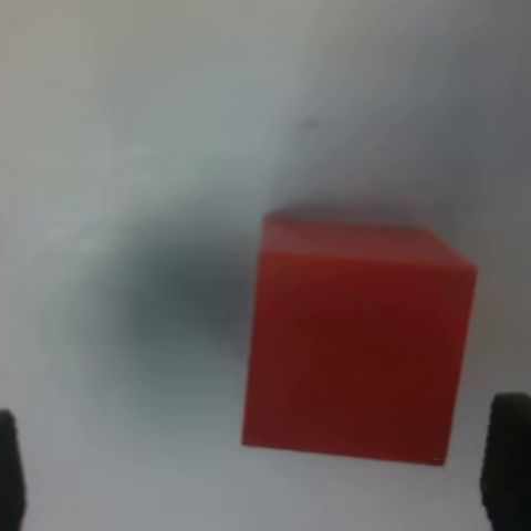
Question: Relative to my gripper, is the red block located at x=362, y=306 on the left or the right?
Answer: It's right for the red block located at x=362, y=306.

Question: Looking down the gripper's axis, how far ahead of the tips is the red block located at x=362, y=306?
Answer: 0.012 meters from the fingertips.

